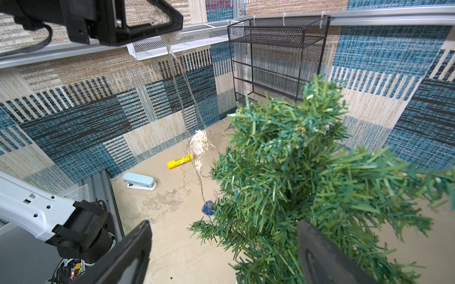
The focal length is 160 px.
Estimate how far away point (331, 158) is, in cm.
14.7
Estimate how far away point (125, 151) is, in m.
0.665
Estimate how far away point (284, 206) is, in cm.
16.7
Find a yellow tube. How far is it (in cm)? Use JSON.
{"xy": [182, 160], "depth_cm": 61.3}
